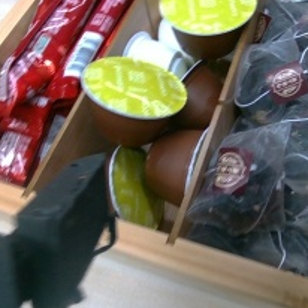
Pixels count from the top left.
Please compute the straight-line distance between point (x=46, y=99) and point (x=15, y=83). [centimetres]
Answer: 1.8 centimetres
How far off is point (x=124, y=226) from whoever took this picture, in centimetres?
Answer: 13.7 centimetres
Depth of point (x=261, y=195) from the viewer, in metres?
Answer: 0.135 metres
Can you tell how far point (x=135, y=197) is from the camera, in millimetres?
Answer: 177 millimetres
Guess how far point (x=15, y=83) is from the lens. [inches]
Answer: 7.2 inches
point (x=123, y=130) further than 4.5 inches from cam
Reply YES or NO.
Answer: YES
